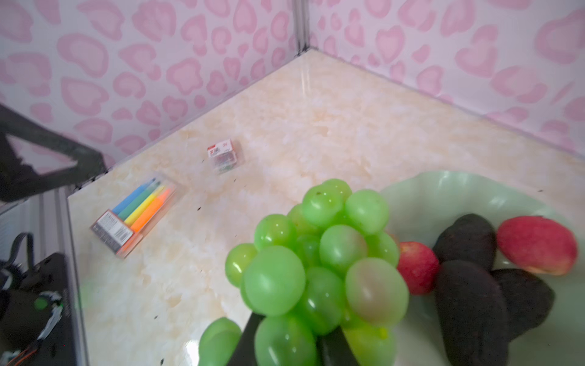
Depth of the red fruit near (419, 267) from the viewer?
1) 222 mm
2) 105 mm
1

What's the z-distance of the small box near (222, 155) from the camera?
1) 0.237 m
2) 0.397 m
2

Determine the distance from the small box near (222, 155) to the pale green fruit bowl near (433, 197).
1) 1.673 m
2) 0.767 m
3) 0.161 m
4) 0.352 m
4

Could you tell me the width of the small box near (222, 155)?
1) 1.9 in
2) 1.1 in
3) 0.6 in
1

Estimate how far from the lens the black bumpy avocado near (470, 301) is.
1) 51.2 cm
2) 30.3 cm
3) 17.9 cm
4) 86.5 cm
3

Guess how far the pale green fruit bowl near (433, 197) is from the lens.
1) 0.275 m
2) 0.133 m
1

